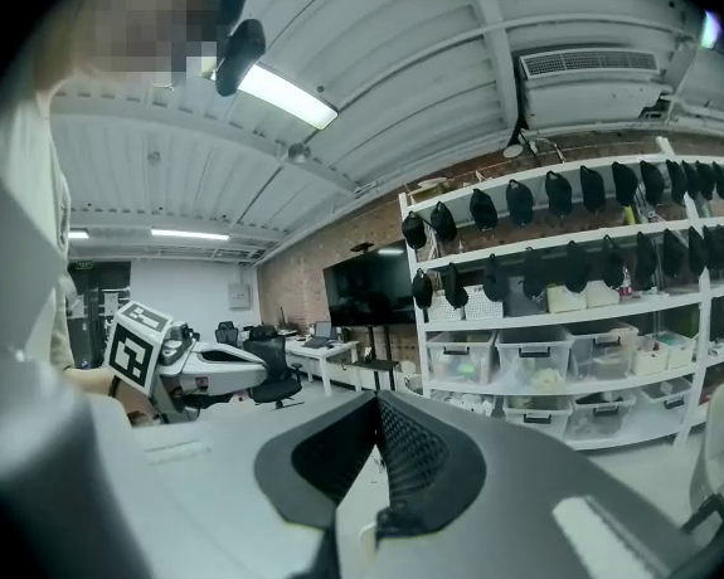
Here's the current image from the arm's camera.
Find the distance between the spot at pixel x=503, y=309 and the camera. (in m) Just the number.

0.92

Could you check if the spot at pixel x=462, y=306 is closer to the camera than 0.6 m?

nope

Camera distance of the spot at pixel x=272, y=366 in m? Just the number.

2.10

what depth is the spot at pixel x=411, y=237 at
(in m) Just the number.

1.21

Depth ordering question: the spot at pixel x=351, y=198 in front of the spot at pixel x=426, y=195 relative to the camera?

nope

